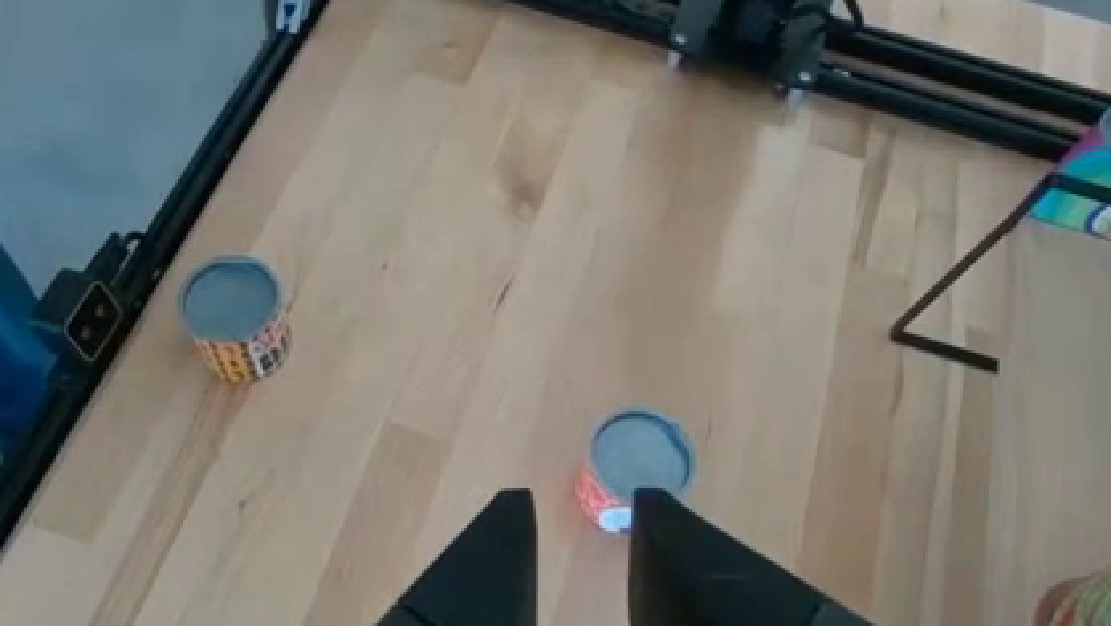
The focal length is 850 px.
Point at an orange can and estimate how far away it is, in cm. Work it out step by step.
Location: (232, 295)
Edges: (211, 261), (267, 372)
Apparent size = sqrt((267 - 211)**2 + (372 - 261)**2) = 124 px
Physical size ~ 8.1 cm
Depth = focal length * physical size / apparent size = 850 * 8.1 / 124 = 55.5 cm
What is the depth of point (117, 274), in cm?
58.4
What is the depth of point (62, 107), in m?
1.791
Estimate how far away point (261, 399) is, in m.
0.576
